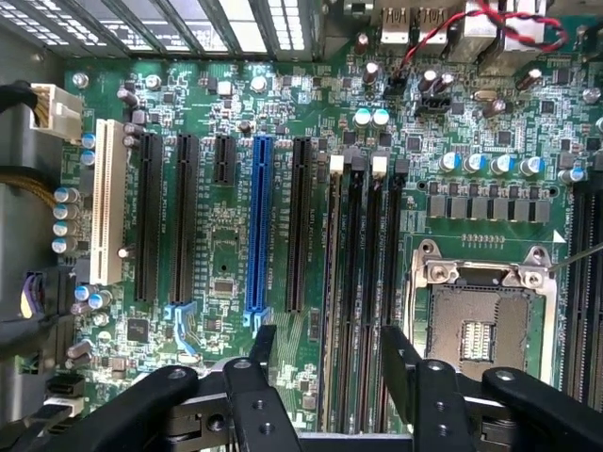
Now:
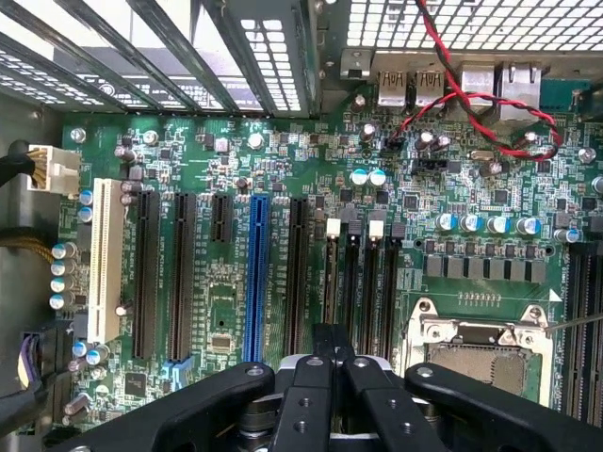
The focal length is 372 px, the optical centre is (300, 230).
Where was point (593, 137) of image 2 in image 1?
[597, 77]
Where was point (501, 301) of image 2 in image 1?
[505, 243]
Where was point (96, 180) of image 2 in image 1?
[99, 121]
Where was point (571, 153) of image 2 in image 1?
[575, 93]
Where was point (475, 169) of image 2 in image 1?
[478, 110]
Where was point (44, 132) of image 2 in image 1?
[46, 76]
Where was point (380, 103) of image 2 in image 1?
[383, 41]
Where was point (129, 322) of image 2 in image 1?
[131, 267]
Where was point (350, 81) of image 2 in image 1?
[353, 18]
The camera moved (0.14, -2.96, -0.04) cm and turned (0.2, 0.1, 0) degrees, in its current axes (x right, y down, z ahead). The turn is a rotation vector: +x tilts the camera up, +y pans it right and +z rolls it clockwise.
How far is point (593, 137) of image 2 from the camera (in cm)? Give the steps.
In image 1: (597, 77)
Lens distortion: small
With the camera's turn undone = (597, 77) rotated by (-0.2, -0.1, 0) degrees = (596, 79)
Disparity in y = 79 − 137 = -58 px
Pixels from centre = 79 − 230 = -151 px
Depth = (focal length × move down − pixels from centre × move ahead) / disparity = (372 × (-2.96) − (-151) × (-0.04)) / (-58) = (-1101.12 − 6.04) / (-58) = -1107.16 / (-58) = 19.1 cm
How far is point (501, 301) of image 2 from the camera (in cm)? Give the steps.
In image 1: (505, 243)
Lens distortion: small
With the camera's turn undone = (505, 243) rotated by (-0.2, -0.1, 0) degrees = (504, 244)
Disparity in y = 244 − 301 = -57 px
Pixels from centre = 244 − 230 = 14 px
Depth = (focal length × move down − pixels from centre × move ahead) / disparity = (372 × (-2.96) − 14 × (-0.04)) / (-57) = (-1101.12 − (-0.56)) / (-57) = -1100.56 / (-57) = 19.3 cm
